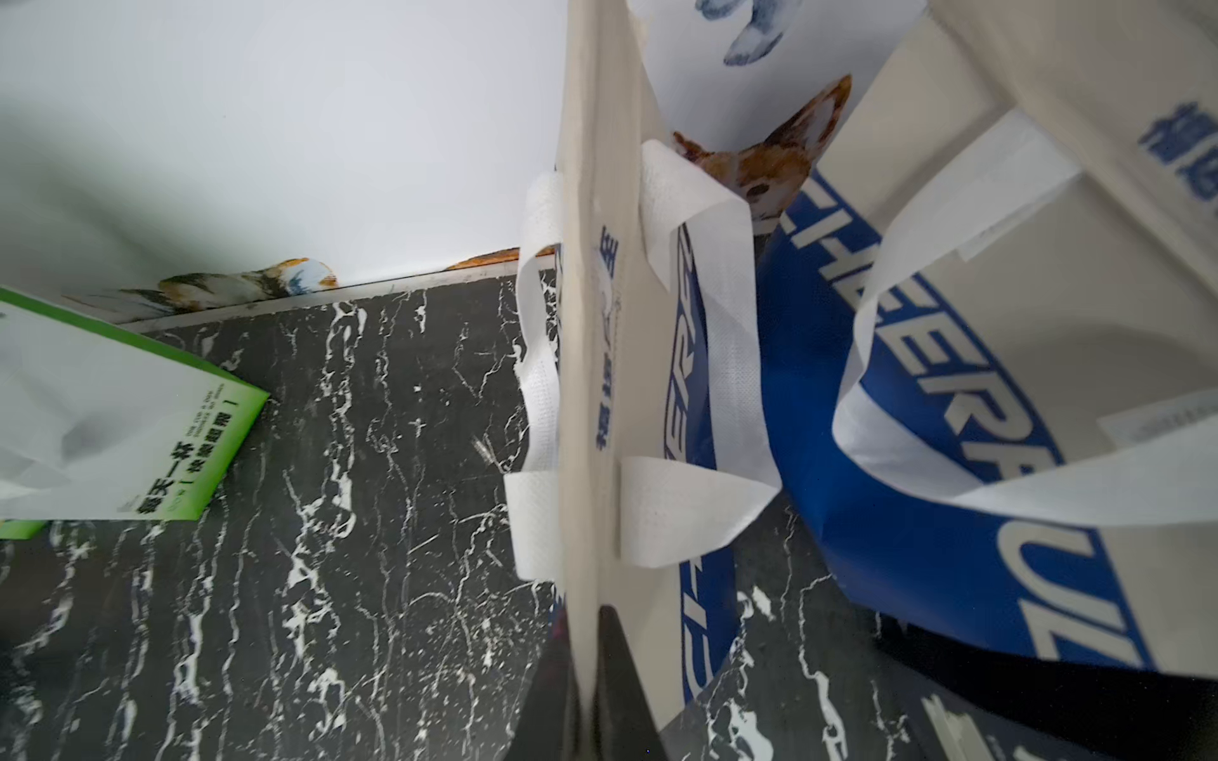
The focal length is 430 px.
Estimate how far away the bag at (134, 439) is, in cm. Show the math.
Real span ~ 13.2 cm
Edges: (134, 333), (134, 519)
Apparent span = 519 - 333 = 186 px
Distance from the camera = focal length * real span / apparent span = 430 * 13.2 / 186 = 30.5 cm
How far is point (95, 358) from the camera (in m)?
0.280
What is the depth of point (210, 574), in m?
0.365
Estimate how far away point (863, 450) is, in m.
0.198
